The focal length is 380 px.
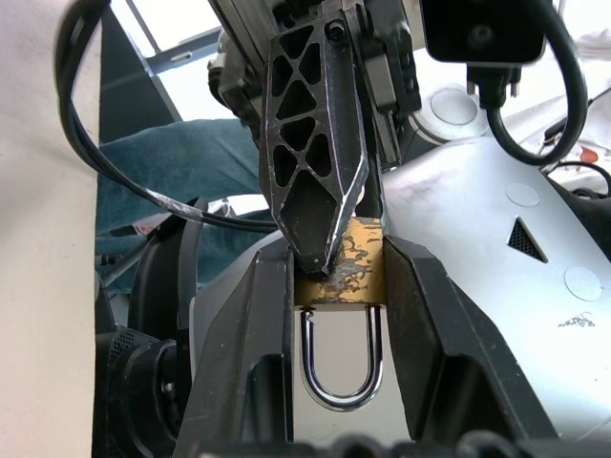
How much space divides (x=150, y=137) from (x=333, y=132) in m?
0.667

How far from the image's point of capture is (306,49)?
0.100 metres

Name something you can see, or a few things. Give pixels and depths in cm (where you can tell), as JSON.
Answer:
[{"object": "brass padlock", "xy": [348, 266], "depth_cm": 8.9}, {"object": "silver shackle", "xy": [336, 366]}]

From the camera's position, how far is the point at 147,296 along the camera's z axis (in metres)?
0.458

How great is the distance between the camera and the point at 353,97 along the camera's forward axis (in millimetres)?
100

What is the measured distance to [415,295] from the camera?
2.79 inches

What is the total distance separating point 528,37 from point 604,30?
2.257ft

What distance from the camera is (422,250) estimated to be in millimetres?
86

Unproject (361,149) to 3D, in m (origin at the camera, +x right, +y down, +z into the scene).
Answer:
(0.014, -0.020, 0.094)

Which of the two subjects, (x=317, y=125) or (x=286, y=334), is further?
(x=317, y=125)

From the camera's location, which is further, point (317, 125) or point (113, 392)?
point (113, 392)

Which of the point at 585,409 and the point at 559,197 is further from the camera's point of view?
the point at 559,197

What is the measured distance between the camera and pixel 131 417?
0.823 feet

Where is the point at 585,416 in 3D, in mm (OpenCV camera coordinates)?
(124, 82, 164)

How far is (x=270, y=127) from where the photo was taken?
9.7cm

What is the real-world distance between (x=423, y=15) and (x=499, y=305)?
0.132 metres

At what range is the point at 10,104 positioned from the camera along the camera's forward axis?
0.200m

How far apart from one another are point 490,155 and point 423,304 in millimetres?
193
